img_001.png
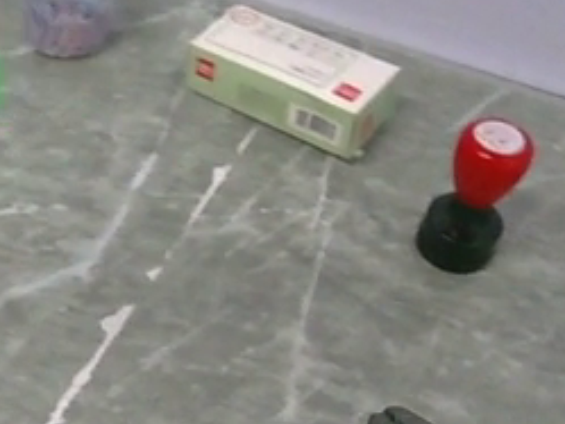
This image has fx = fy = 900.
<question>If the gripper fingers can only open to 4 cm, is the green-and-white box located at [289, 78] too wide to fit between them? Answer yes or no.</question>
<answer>yes</answer>
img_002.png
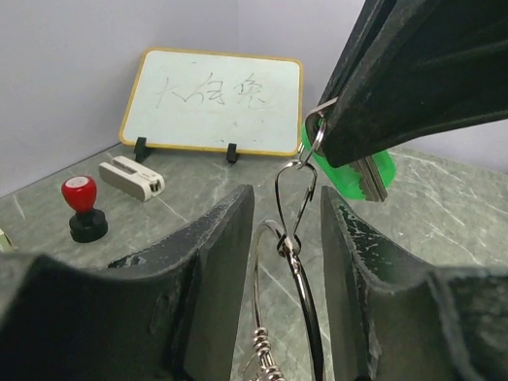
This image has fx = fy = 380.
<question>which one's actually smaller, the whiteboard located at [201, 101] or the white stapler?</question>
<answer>the white stapler</answer>
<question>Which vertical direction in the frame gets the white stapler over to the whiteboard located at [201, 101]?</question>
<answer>up</answer>
